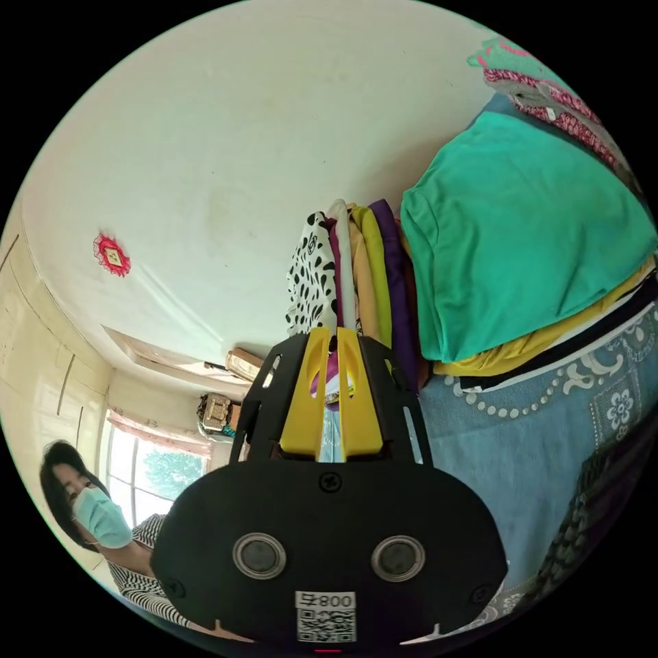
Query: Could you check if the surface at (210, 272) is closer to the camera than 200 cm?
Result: yes
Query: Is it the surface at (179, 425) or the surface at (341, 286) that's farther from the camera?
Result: surface at (179, 425)
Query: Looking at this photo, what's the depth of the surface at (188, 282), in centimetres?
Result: 72.7
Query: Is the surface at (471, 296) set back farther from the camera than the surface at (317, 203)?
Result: no
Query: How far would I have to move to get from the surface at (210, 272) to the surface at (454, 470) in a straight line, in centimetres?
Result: 96.1
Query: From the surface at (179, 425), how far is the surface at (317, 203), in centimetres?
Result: 373.0
